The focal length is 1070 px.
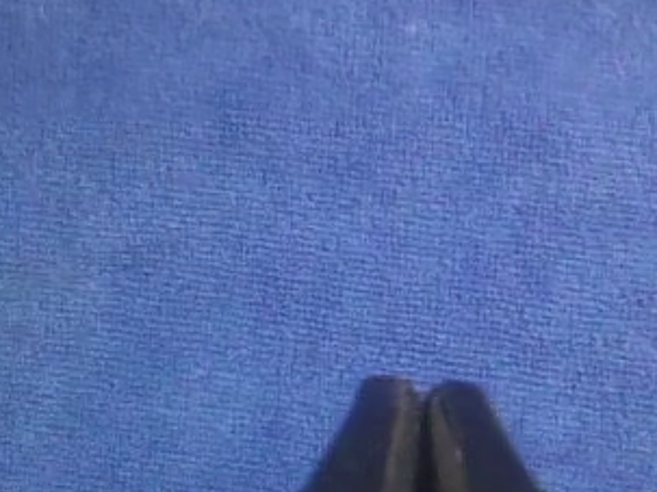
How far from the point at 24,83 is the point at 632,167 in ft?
0.318

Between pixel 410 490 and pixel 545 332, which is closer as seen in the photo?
pixel 410 490

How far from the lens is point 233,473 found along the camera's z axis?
17.5cm

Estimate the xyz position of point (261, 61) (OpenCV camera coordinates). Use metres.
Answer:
(-0.011, -0.029, 0.169)

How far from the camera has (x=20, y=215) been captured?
6.91 inches

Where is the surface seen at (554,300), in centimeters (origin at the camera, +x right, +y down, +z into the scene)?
(3.5, 0.9, 16.6)

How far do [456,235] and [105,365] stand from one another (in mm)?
59

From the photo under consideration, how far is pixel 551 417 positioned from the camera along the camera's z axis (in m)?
0.168

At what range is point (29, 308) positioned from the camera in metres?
0.176

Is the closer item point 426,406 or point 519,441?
point 426,406

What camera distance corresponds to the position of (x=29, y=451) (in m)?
0.178

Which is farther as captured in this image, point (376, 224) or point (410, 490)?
point (376, 224)

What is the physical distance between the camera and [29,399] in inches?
6.97

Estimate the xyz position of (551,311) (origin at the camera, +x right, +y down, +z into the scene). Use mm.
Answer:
(35, 10, 166)

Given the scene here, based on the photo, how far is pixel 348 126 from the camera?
0.168 metres

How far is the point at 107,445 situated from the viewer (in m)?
0.176

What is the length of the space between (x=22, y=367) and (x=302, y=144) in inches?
2.24

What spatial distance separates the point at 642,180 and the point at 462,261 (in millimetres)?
31

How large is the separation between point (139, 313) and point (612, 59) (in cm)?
8.5

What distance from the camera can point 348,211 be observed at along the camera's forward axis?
169mm
